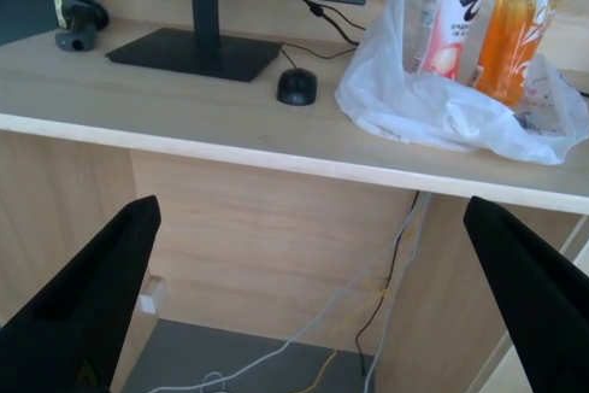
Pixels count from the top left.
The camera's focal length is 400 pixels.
Quick one: the black computer mouse at column 295, row 94 wider than 4 inches? (Y/N)
Answer:
N
Horizontally in the photo, is the path from the black computer mouse at column 295, row 94 to the translucent white plastic shopping bag at column 413, row 107 to the right or to the left?
Answer:
right
Determine whether the black computer mouse at column 295, row 94 is down or up from the bottle at column 520, row 19 in the image.
Answer:
down
camera frame: the location of the bottle at column 520, row 19 relative to the translucent white plastic shopping bag at column 413, row 107, as left/right, up/down, forward/back distances? (in inches) Positive means right and down and forward.
Answer:
+5.5, -4.7, +1.7
